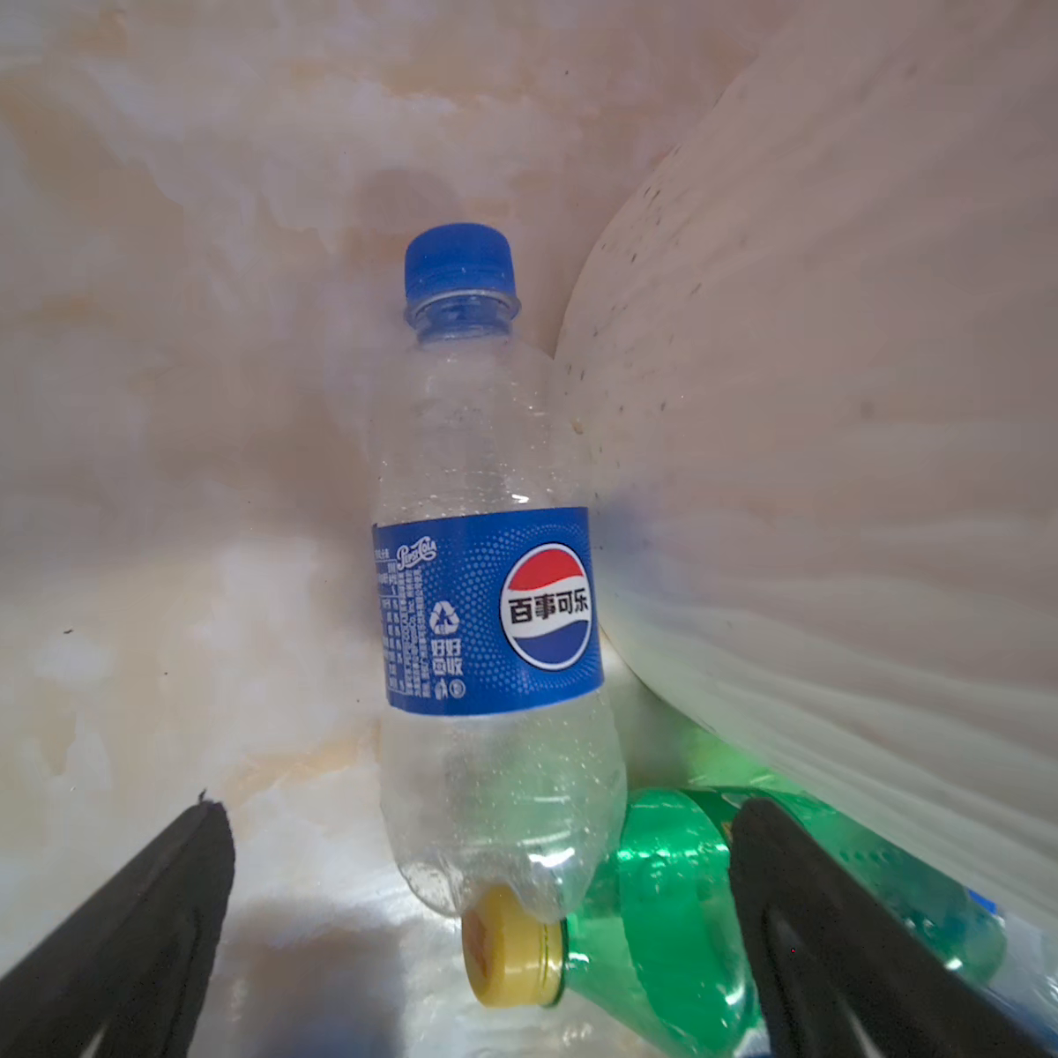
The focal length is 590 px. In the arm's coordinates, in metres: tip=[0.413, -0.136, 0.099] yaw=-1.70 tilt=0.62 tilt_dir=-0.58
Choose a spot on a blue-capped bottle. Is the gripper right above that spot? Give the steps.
Blue-capped bottle: at (503, 762)
Going straight down, the gripper lands at: (379, 709)
Offset right in the image ~ 0.020 m
Offset up in the image ~ -0.001 m
Image right, in the arm's axes = (cos(yaw), sin(yaw)) = (cos(-1.70), sin(-1.70)) = (-0.129, -0.992)
Image up, in the arm's axes = (-sin(yaw), cos(yaw)) = (0.992, -0.129)
Move = offset right * image right + offset up * image up = 0.020 * (-0.129, -0.992) + (-0.001) * (0.992, -0.129) = (-0.004, -0.020) m
New position = tip + move = (0.413, -0.136) + (-0.004, -0.020) = (0.409, -0.156) m
Length of the move = sqrt((-0.004)**2 + (-0.020)**2) = 0.02040 m
Lined up (within 0.02 m)? 0.02040 >= 0.02, so no
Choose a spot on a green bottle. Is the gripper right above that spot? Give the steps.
Green bottle: at (651, 953)
Going straight down, the gripper lands at: (379, 709)
Offset right in the image ~ 0.063 m
Offset up in the image ~ -0.052 m
Image right, in the arm's axes = (cos(yaw), sin(yaw)) = (cos(-1.70), sin(-1.70)) = (-0.129, -0.992)
Image up, in the arm's axes = (-sin(yaw), cos(yaw)) = (0.992, -0.129)
Move = offset right * image right + offset up * image up = 0.063 * (-0.129, -0.992) + (-0.052) * (0.992, -0.129) = (-0.060, -0.056) m
New position = tip + move = (0.413, -0.136) + (-0.060, -0.056) = (0.353, -0.192) m
Length of the move = sqrt((-0.060)**2 + (-0.056)**2) = 0.082 m
Lined up (within 0.02 m)? 0.082 >= 0.02, so no
